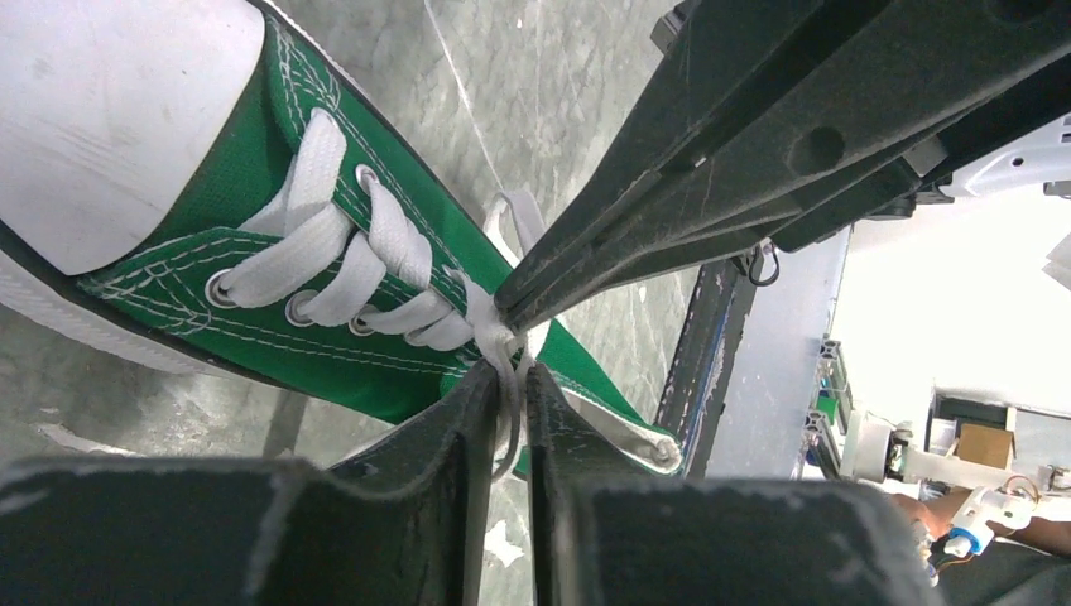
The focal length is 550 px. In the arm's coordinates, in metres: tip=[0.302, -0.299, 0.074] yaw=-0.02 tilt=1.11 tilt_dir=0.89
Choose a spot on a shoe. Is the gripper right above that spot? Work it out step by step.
Shoe: at (239, 239)
Going straight down, the gripper lands at: (511, 370)
Offset right in the picture ≈ -0.061 m
Offset up in the picture ≈ 0.035 m
Picture right, in the arm's axes = (cos(yaw), sin(yaw)) = (cos(-0.02), sin(-0.02)) = (1.000, -0.020)
Picture up, in the arm's axes = (-sin(yaw), cos(yaw)) = (0.020, 1.000)
Move = offset right * picture right + offset up * picture up = -0.061 * (1.000, -0.020) + 0.035 * (0.020, 1.000) = (-0.060, 0.036) m
Goal = tip + move = (0.302, -0.299) + (-0.060, 0.036) = (0.242, -0.263) m
Length of the move = sqrt((-0.060)^2 + 0.036^2) = 0.070 m
Lined up (within 0.02 m)? 0.070 >= 0.02, so no
